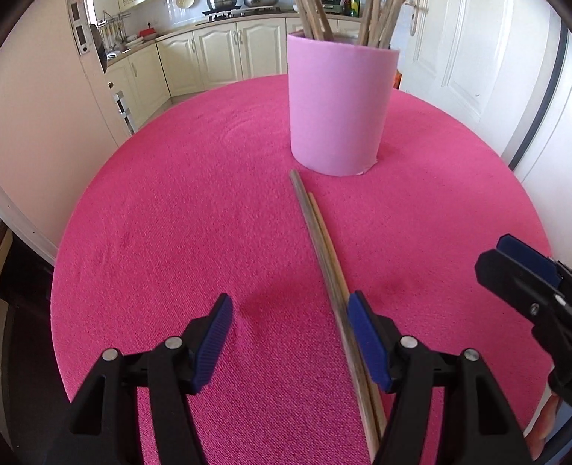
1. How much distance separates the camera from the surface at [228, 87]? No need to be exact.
316 mm
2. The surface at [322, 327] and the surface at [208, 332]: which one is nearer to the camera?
the surface at [208, 332]
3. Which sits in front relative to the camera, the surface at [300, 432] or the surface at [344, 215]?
the surface at [300, 432]
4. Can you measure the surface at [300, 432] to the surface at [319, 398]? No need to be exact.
23 mm
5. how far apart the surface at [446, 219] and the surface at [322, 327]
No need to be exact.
134 mm
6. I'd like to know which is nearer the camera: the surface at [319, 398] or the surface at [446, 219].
the surface at [319, 398]
